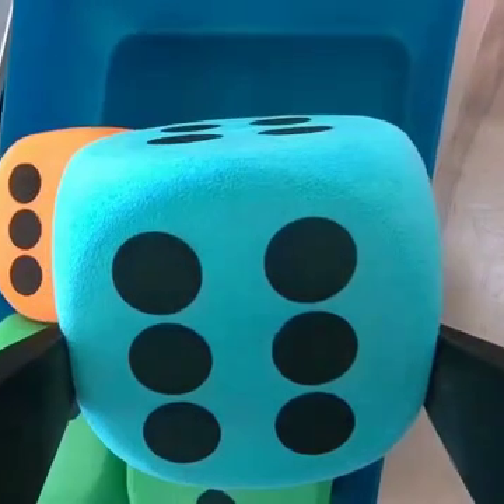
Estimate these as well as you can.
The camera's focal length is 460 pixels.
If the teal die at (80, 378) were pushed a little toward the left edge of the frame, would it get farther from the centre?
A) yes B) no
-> A
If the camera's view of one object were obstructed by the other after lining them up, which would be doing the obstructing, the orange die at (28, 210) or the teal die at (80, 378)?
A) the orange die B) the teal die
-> B
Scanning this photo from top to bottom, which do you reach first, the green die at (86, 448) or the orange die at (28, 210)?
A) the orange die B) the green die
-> A
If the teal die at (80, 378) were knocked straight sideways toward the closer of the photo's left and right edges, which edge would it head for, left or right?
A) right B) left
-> B
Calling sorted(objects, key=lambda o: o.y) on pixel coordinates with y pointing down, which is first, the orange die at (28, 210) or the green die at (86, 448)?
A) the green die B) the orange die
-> B
